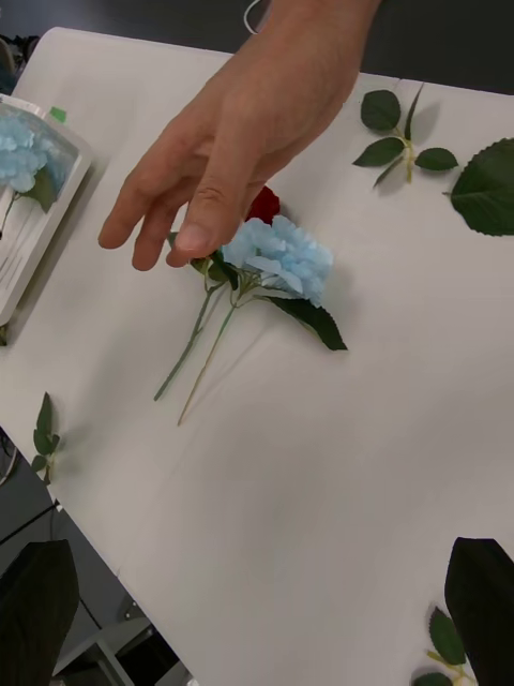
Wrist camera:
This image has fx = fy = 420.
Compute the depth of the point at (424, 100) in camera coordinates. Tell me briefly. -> Estimated at 482 mm.
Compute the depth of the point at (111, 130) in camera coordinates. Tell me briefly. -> Estimated at 755 mm.
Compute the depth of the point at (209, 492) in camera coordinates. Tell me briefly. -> Estimated at 512 mm.
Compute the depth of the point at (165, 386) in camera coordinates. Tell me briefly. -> Estimated at 576 mm.
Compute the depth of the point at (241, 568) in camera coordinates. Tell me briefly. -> Estimated at 474 mm.
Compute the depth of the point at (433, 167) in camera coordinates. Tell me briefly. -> Estimated at 450 mm.
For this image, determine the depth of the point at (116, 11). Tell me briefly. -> The depth is 2221 mm.
